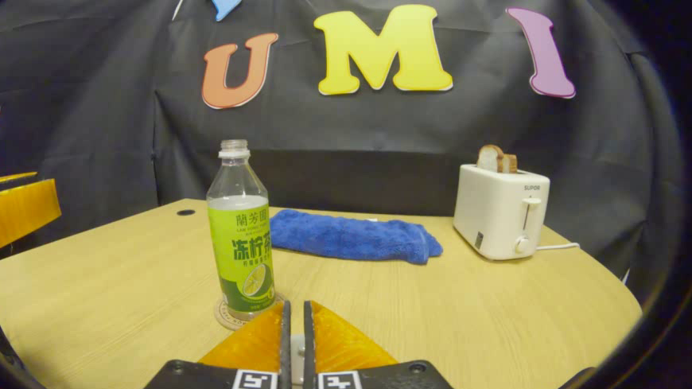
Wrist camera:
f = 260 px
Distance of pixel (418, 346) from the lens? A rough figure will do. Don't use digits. Twenty-one centimetres.
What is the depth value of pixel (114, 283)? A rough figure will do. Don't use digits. Twenty-five centimetres.
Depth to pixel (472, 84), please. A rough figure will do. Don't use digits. Fifty-three centimetres.
